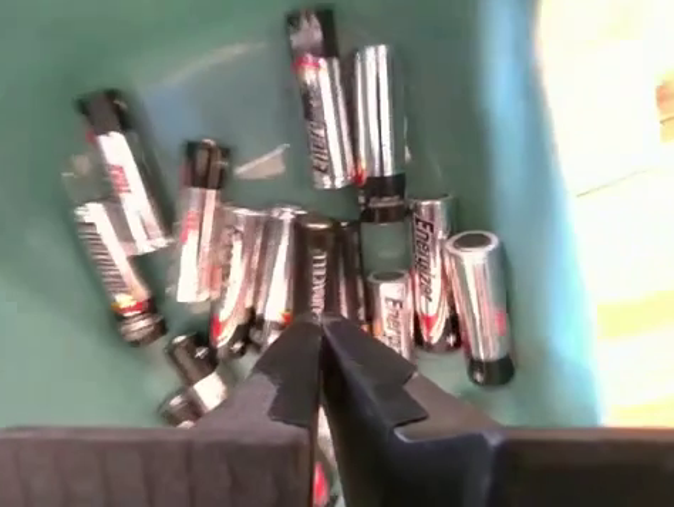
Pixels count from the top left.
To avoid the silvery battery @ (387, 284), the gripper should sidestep left.
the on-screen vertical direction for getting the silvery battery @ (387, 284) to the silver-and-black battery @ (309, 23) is up
